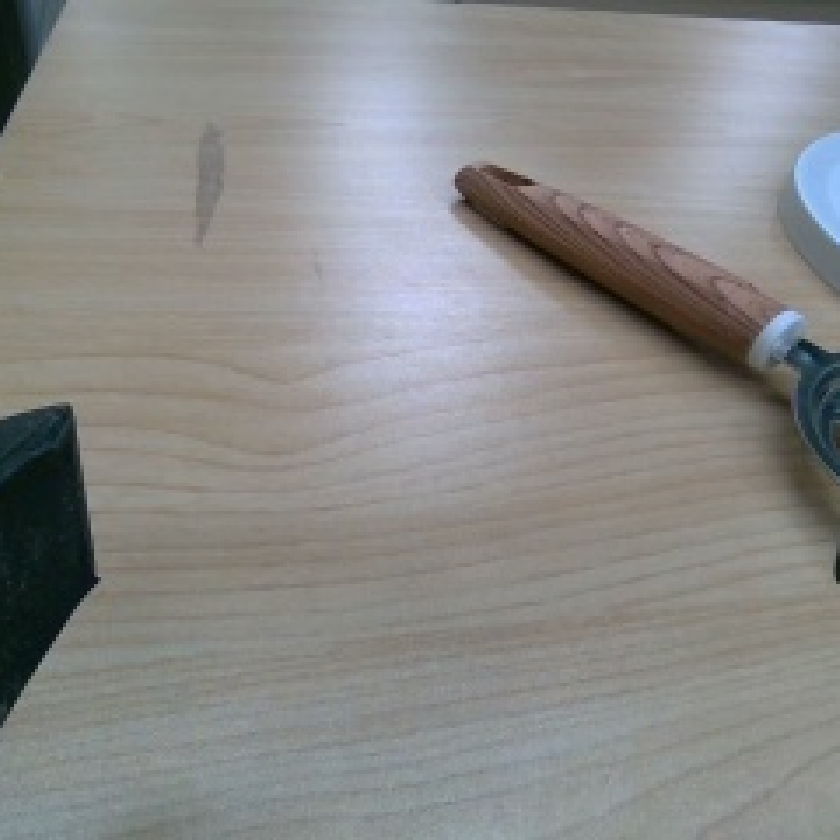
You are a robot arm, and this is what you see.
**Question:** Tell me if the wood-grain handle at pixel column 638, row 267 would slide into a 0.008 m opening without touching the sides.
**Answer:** no

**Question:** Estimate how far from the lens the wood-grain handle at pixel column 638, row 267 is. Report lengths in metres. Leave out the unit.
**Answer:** 0.215

